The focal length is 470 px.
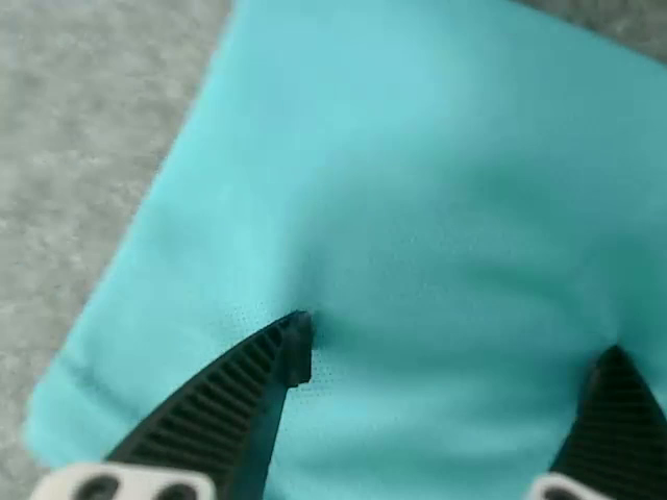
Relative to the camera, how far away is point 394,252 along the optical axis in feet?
0.427

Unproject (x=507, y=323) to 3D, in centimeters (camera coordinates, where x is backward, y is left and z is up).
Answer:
(-12.2, -4.2, -1.9)

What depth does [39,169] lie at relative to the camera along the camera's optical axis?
0.558ft

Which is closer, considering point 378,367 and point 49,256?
point 378,367

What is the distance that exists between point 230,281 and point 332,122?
2.23 inches

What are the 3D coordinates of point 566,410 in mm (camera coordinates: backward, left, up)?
(-120, -56, -41)

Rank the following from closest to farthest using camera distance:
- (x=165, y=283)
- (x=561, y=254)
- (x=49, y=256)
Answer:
1. (x=561, y=254)
2. (x=165, y=283)
3. (x=49, y=256)

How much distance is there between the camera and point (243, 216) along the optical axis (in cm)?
14.4

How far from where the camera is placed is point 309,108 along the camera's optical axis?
0.135 metres

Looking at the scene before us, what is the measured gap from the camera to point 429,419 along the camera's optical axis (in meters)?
0.131

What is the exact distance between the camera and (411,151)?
127 millimetres

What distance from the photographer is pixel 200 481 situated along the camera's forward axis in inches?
2.88

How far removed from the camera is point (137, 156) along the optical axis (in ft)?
0.512

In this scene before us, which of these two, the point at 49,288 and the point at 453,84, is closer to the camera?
the point at 453,84

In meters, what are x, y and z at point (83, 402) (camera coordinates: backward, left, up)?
(-0.148, 0.082, -0.048)

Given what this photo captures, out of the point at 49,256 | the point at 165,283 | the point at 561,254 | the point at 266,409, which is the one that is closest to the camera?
the point at 266,409

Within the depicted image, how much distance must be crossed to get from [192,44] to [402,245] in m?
0.090

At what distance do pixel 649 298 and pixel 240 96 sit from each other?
0.122 m

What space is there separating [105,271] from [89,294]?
1.2 cm

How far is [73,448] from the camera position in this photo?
0.147 meters

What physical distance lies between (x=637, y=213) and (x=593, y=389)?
4.3cm
